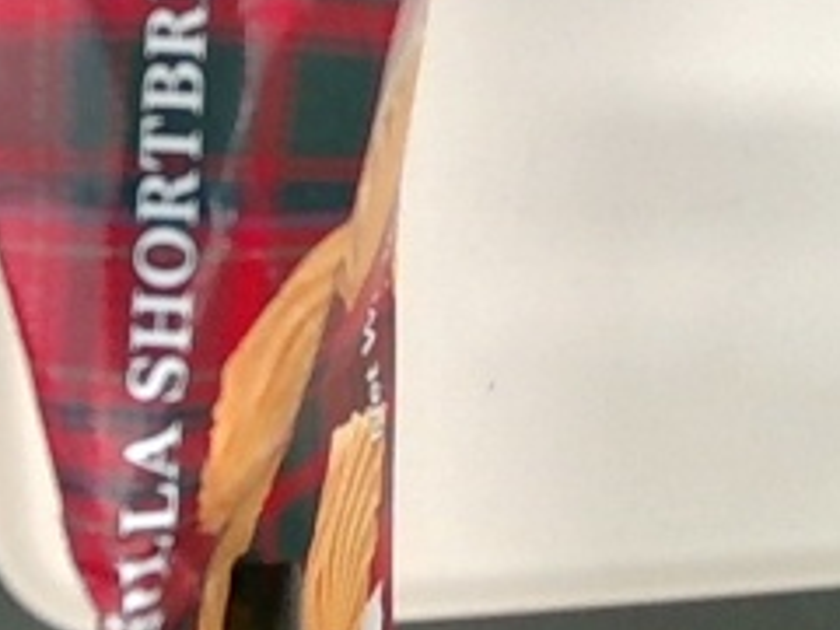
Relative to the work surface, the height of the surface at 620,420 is 0.0 inches.
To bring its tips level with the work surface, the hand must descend 7.5 inches.
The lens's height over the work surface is 13.4 inches.
